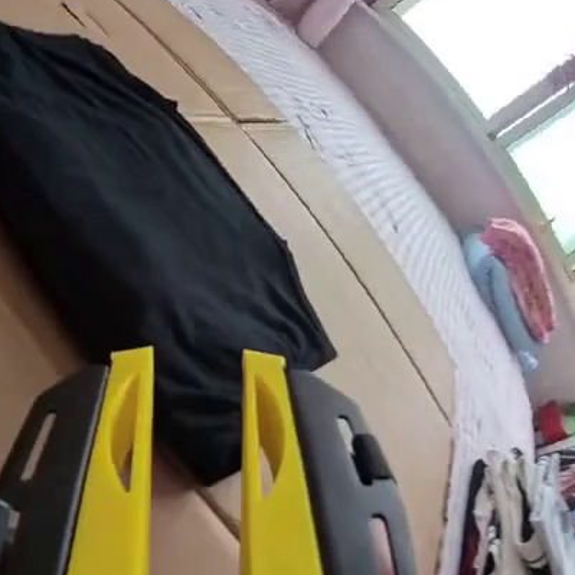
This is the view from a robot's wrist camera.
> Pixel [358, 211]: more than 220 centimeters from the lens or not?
no
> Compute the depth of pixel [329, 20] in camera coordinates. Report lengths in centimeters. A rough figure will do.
approximately 256 centimeters
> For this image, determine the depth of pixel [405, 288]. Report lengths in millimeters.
approximately 1133 millimeters
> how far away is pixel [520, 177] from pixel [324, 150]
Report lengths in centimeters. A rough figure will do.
approximately 212 centimeters
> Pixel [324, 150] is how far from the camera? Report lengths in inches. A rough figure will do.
approximately 55 inches
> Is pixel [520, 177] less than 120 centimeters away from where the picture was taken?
no
